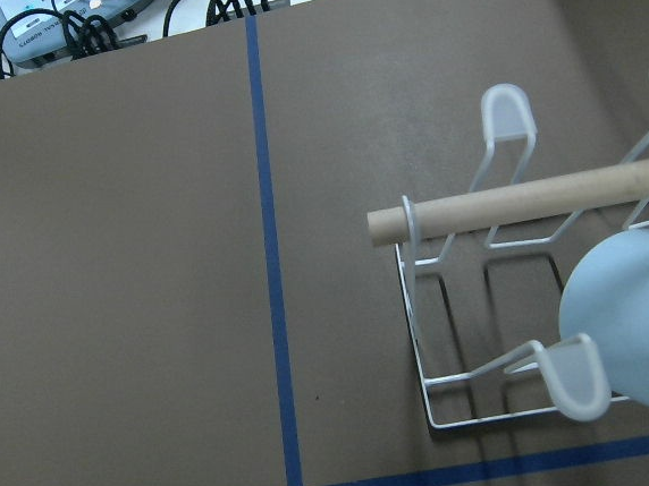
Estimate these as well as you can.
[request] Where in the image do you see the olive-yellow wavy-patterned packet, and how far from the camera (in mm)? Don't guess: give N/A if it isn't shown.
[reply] N/A
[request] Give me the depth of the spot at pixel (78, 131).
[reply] 461 millimetres
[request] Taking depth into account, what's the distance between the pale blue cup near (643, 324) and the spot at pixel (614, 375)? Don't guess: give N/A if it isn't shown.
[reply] 30 millimetres
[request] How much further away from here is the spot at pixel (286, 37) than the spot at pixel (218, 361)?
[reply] 97 millimetres
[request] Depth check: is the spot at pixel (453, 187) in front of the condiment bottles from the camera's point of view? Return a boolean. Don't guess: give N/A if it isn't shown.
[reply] N/A
